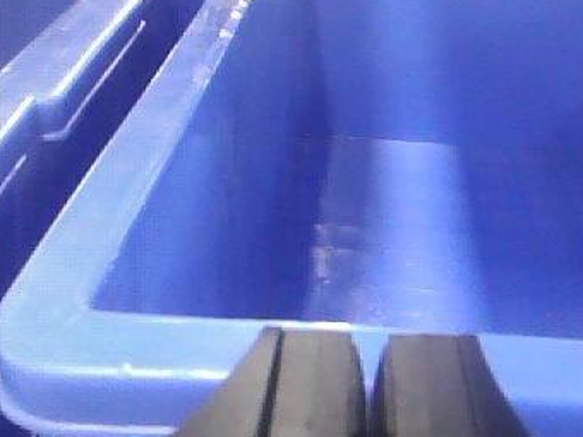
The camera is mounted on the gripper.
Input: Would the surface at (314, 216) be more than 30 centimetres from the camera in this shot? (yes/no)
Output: yes
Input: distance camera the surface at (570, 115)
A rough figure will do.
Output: 59 centimetres
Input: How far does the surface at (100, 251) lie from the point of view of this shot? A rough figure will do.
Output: 18 centimetres
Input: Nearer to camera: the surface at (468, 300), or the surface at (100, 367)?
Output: the surface at (100, 367)
